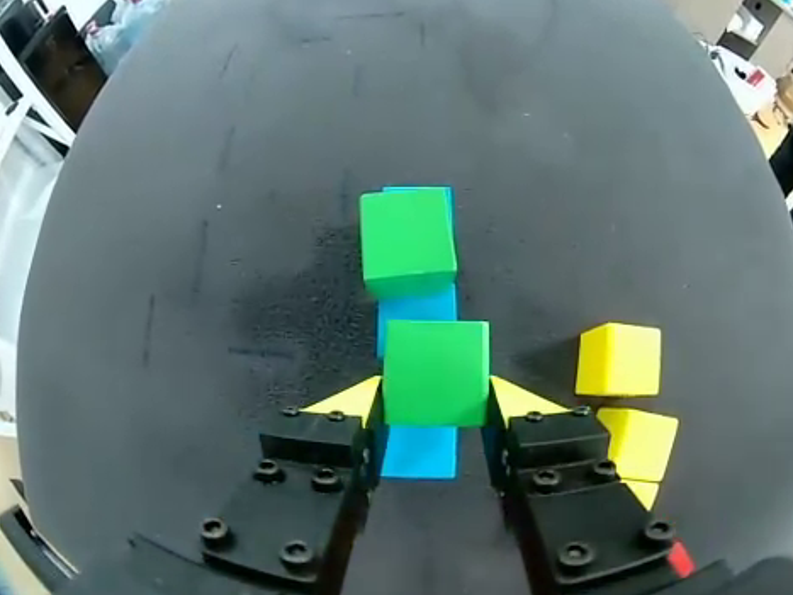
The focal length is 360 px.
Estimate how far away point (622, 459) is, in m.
0.114
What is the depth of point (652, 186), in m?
0.205
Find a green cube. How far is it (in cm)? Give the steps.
Pixel: (438, 371)
Endpoints: (382, 374), (489, 374)
Span in pixels = 489 - 382 = 107 px
True span ≈ 3.1 cm
Depth = focal length × true span / span in pixels = 360 × 3.1 / 107 = 10.4 cm
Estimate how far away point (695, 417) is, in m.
0.148
